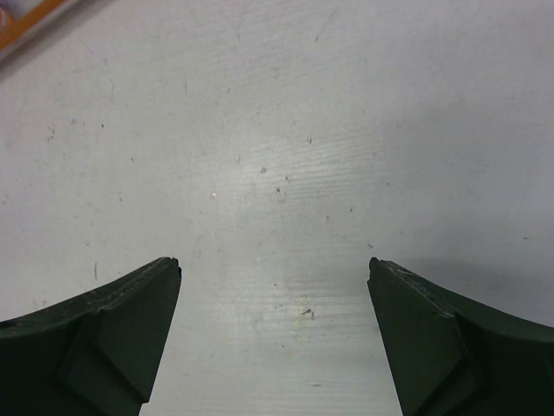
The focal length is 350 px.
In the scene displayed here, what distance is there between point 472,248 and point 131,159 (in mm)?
249

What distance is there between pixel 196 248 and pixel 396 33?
0.198m

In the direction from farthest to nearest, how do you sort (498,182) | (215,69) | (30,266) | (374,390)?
(30,266), (215,69), (374,390), (498,182)

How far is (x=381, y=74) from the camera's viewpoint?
0.219m

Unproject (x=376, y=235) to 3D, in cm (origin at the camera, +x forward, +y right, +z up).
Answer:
(22.0, 6.3, -1.8)

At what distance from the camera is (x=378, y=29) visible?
0.220 m

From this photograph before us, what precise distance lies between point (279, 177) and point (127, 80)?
0.150 meters

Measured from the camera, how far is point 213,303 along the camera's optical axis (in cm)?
25.3

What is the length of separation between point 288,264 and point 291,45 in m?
0.150

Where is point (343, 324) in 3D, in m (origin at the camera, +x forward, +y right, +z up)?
(0.227, 0.043, -0.076)

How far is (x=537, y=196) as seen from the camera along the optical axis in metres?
0.195

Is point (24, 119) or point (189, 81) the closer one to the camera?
point (189, 81)

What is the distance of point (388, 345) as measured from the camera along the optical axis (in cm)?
12.1

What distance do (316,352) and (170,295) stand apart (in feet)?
0.436

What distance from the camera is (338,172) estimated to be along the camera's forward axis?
8.92 inches

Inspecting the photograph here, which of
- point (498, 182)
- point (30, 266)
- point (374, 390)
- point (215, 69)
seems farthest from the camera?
point (30, 266)

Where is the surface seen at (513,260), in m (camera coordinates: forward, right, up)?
(0.199, 0.136, -0.030)

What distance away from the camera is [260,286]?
24.2 centimetres

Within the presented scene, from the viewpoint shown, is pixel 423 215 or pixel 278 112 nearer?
pixel 423 215

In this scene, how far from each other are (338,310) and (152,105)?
204 mm

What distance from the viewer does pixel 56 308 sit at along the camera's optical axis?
0.086m

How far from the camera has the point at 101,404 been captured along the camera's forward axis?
0.083 meters

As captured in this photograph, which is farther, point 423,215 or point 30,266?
point 30,266
